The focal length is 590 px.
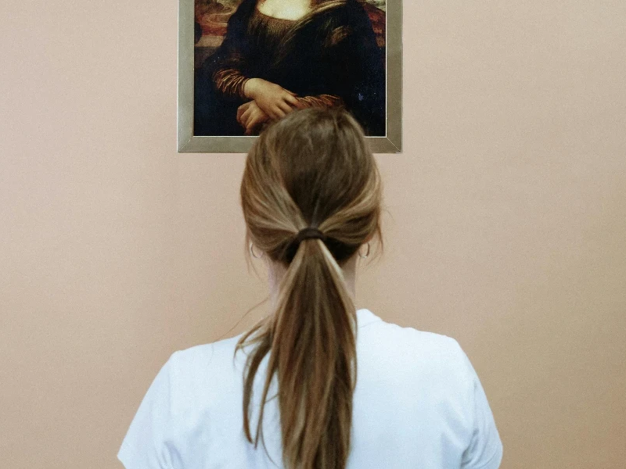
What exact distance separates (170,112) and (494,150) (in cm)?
91

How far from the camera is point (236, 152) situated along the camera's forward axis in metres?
1.63

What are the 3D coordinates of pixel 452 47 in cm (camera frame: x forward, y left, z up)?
(166, -39, 53)

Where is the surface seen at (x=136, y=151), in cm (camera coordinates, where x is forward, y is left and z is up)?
(161, 49, 23)

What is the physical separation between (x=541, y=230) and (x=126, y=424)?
4.20 ft

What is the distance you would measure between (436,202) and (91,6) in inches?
43.5

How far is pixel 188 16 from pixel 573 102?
3.63 ft

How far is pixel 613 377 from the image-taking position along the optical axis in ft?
5.57

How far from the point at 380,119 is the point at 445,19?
0.34 metres

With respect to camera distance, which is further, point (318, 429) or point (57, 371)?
point (57, 371)

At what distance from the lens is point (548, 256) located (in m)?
1.68

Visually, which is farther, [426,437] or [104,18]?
[104,18]

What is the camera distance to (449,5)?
1660 millimetres

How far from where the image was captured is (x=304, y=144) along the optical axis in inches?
32.7

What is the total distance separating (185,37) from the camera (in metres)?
1.62

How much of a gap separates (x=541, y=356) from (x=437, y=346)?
36.7 inches

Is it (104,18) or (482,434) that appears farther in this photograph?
(104,18)

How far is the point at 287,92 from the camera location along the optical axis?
5.36 ft

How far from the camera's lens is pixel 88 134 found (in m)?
1.61

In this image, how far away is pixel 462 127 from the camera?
1661mm

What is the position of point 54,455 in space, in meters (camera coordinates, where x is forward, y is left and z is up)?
(1.61, 0.71, -0.61)
